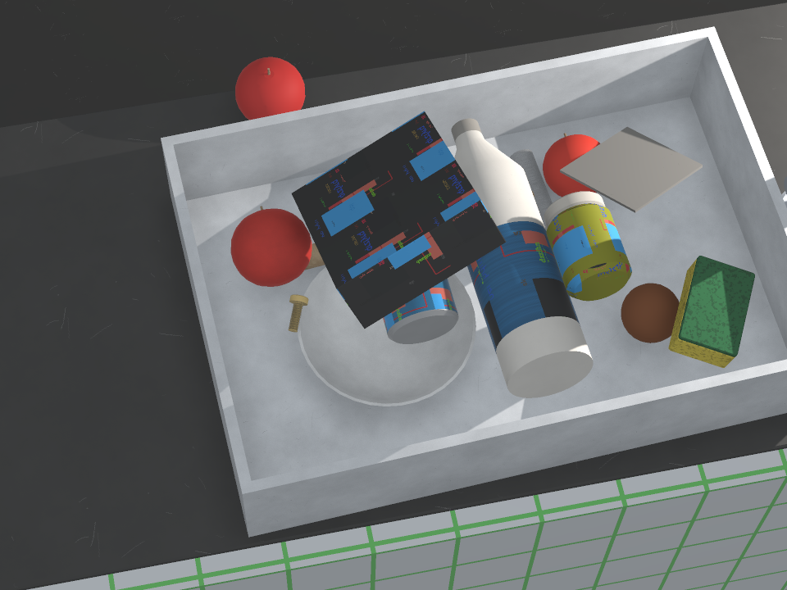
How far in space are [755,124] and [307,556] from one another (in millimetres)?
991

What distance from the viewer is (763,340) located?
1935 millimetres

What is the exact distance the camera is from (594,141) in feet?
6.455

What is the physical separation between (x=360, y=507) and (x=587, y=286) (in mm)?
314

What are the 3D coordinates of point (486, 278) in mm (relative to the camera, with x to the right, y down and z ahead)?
(93, -17, 1843)

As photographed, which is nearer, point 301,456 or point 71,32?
point 301,456

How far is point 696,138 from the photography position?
2.046m

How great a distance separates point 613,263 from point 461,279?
209 mm

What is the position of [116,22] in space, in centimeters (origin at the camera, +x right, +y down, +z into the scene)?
(-36.2, -35.6, 241.1)

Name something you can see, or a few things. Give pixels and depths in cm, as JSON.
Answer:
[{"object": "jar", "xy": [586, 246], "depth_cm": 181.6}, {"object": "bolt", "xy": [297, 310], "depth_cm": 188.1}]

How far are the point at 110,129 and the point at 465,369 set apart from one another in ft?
1.585

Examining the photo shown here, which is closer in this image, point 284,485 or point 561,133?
point 284,485

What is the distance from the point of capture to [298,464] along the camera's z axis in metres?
1.861

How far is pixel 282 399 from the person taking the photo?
1.893 m

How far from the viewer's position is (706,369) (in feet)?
6.292

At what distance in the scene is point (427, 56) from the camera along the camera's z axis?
8.626 ft

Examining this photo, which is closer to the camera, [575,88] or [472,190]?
[472,190]

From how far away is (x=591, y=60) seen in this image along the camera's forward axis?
1949 mm
